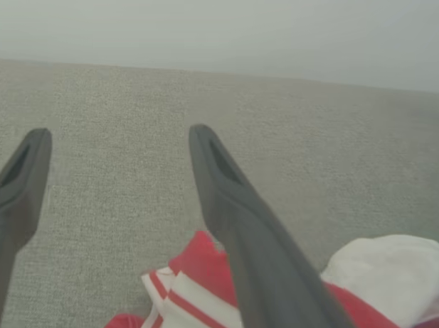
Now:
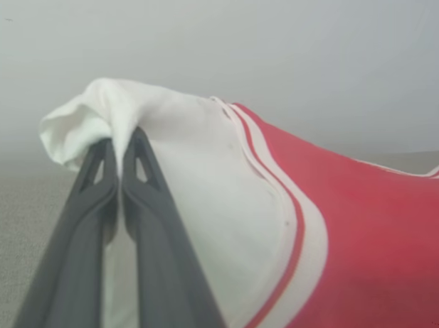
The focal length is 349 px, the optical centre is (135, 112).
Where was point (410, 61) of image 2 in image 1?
out of view
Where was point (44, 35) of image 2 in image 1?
out of view
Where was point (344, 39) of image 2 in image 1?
out of view
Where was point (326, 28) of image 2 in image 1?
out of view
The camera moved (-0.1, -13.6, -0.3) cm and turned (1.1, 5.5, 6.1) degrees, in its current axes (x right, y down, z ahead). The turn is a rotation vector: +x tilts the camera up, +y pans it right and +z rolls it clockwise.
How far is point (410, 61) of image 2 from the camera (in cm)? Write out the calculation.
In image 1: out of view, so can't triangulate
Depth ~ 62.0 cm
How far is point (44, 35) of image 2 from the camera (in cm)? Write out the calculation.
In image 1: out of view, so can't triangulate
Depth ~ 50.4 cm
